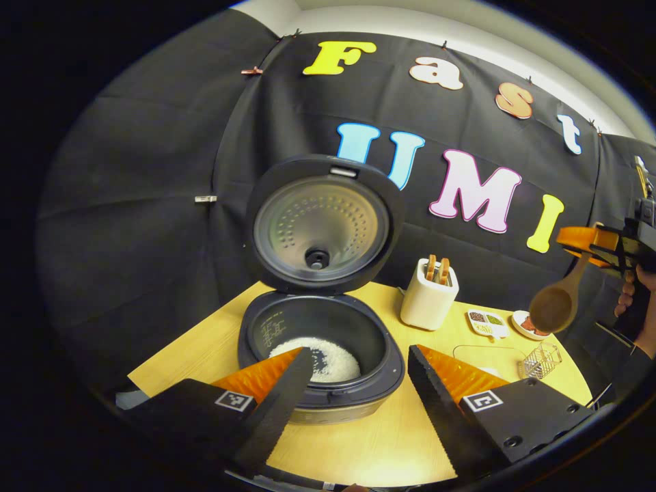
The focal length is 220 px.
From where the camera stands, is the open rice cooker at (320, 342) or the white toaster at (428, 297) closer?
the open rice cooker
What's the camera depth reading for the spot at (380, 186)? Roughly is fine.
26 cm
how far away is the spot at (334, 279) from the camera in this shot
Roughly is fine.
37 cm
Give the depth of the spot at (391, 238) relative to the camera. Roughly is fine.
32 cm
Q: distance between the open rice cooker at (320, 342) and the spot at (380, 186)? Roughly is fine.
33 cm
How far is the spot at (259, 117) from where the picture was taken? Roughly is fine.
75 cm
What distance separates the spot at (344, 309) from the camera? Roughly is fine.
36 cm
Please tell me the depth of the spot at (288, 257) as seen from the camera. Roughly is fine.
35 cm
